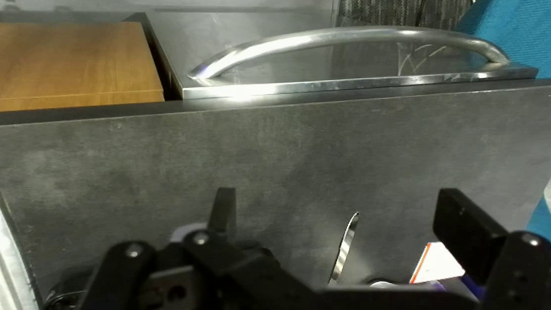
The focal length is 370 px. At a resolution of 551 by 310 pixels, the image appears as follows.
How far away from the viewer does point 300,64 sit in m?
0.540

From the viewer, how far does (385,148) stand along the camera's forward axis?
0.525 m

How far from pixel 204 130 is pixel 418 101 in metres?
0.300

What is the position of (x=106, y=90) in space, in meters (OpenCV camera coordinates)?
(-0.205, -0.078, 0.442)

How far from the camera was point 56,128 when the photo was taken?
0.358 m

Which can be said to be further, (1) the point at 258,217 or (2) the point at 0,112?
(1) the point at 258,217

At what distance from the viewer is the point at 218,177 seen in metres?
0.445

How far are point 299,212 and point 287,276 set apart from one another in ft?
1.420

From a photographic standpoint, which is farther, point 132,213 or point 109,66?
point 109,66

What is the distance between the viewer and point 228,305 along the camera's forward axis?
93 millimetres

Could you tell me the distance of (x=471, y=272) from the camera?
13.3 centimetres

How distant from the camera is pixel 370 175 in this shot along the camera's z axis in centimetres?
53.6

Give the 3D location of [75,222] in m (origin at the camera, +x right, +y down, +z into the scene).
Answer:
(-0.225, 0.076, 0.407)

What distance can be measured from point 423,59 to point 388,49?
0.063 metres

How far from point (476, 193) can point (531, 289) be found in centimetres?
63.1

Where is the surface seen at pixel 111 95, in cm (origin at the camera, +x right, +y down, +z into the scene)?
(-19.7, -7.1, 43.7)

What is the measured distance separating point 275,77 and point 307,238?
0.240 meters

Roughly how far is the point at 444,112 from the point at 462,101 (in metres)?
0.034

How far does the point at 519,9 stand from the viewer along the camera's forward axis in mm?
1051

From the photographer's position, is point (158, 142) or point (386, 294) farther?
point (158, 142)

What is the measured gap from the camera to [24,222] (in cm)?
38.9

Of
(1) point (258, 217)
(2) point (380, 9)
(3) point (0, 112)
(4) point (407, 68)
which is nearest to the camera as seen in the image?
(3) point (0, 112)

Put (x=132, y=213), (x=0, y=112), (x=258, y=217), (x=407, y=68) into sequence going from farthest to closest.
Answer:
(x=407, y=68) > (x=258, y=217) > (x=132, y=213) > (x=0, y=112)
